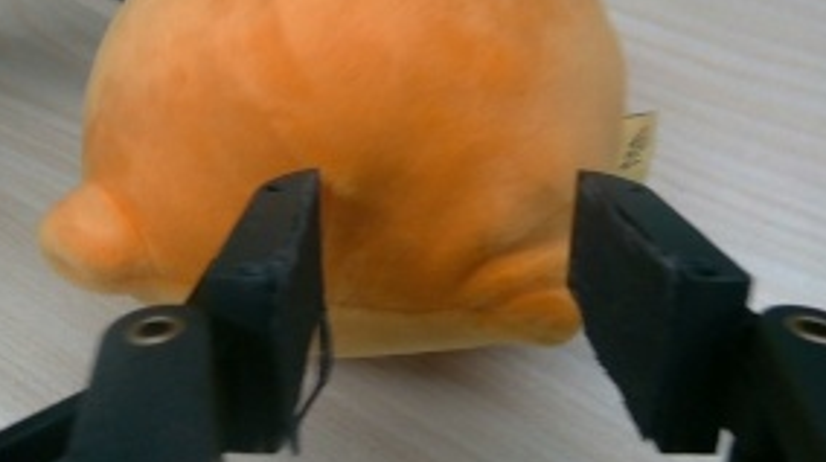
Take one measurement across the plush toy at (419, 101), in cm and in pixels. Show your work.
Physical size ≈ 10.8 cm
Edges: (122, 4), (614, 165)
Size in the image = √((614 − 122)² + (165 − 4)²) = 518 px
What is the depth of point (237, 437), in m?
0.072
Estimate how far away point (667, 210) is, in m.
0.086
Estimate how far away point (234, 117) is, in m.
0.101
